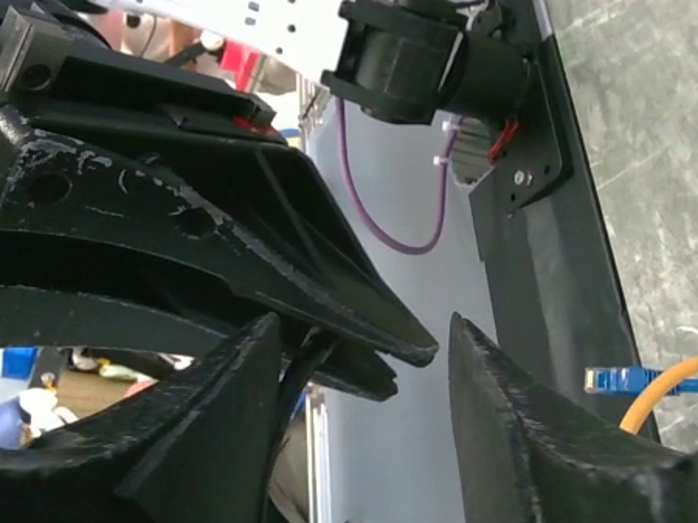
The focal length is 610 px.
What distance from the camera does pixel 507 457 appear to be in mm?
70

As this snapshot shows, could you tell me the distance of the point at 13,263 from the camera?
5.52 inches

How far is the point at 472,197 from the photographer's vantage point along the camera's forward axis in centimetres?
51.9

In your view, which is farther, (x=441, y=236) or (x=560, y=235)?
(x=441, y=236)

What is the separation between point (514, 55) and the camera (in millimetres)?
442

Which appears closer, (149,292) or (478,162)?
(149,292)

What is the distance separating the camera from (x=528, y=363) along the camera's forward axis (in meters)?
0.425

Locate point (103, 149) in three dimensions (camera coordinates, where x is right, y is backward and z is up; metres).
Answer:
(-0.050, -0.126, 0.023)

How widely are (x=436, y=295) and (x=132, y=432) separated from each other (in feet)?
1.622

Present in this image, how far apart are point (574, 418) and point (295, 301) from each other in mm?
93

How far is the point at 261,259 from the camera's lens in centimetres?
15.6

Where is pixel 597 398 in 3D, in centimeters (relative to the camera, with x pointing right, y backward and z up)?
(15.2, -36.4, -8.3)

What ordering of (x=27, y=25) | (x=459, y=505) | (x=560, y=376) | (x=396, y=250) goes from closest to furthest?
(x=27, y=25), (x=560, y=376), (x=459, y=505), (x=396, y=250)

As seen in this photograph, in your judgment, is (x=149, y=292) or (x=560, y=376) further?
(x=560, y=376)

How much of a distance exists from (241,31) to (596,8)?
245 mm

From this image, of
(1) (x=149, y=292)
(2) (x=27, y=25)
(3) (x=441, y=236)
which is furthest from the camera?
(3) (x=441, y=236)

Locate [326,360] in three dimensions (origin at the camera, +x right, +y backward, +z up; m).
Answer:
(-0.006, -0.178, -0.029)

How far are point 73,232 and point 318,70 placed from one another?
1.003 ft

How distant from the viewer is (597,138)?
1.282 ft

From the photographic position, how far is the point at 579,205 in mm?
396

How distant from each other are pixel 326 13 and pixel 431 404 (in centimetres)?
34.1

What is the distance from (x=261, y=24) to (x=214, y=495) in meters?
0.378

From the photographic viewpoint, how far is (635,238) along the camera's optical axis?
0.353 meters
